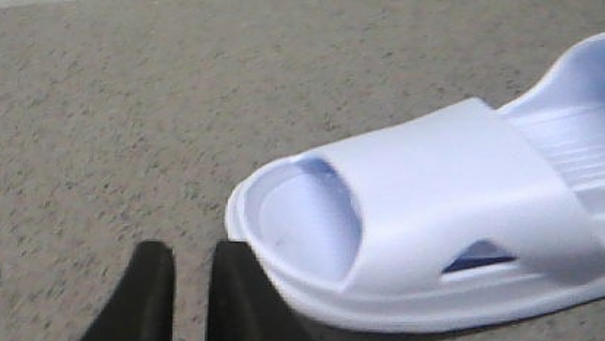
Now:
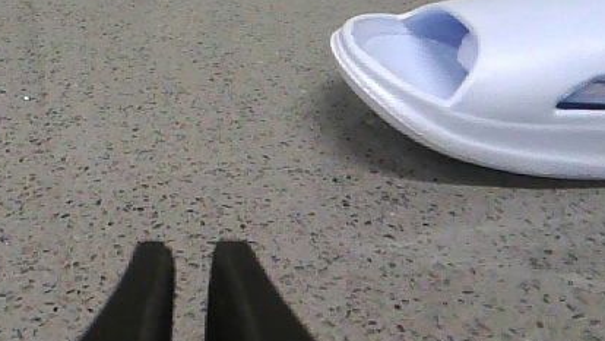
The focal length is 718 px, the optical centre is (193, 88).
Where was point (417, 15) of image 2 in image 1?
[308, 157]
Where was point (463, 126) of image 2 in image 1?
[360, 306]
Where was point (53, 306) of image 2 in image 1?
out of view
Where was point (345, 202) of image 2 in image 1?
out of view
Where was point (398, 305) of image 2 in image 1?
out of view
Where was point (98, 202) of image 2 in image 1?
out of view
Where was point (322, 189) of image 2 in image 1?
out of view
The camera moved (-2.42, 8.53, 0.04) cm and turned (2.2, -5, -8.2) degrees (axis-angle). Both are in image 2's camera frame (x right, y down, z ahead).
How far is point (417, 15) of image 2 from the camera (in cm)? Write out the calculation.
Match in image 1: (308, 157)
Lens distortion: small
With the camera's turn undone = (308, 157) rotated by (-2.2, 5, 8.2) degrees = (361, 207)
Shift in y = 207 - 15 = 192 px
Pixels from centre = 207 - 88 = 119 px
Depth = (focal length × move down - pixels from centre × move ahead) / shift = (718 × 8.53 - 119 × 0.04) / 192 = (6124.54 - 4.76) / 192 = 6119.78 / 192 = 31.9 cm
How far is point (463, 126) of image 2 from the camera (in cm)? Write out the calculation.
Match in image 1: (360, 306)
Lens distortion: small
With the camera's turn undone = (360, 306) rotated by (-2.2, 5, 8.2) degrees = (394, 369)
Shift in y = 369 - 126 = 243 px
Pixels from centre = 369 - 88 = 281 px
Depth = (focal length × move down - pixels from centre × move ahead) / shift = (718 × 8.53 - 281 × 0.04) / 243 = (6124.54 - 11.24) / 243 = 6113.3 / 243 = 25.2 cm
